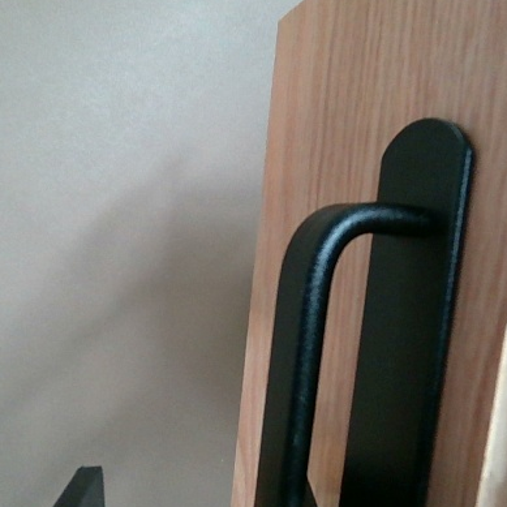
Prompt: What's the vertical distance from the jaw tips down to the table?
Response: around 8.3 in

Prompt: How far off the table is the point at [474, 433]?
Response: around 11.1 in

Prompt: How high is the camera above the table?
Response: around 14.1 in

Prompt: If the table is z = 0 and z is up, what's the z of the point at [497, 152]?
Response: around 10.8 in

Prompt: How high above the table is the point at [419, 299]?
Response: around 10.4 in

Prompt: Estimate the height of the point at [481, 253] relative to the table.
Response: around 10.8 in

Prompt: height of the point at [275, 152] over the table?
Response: around 7.0 in

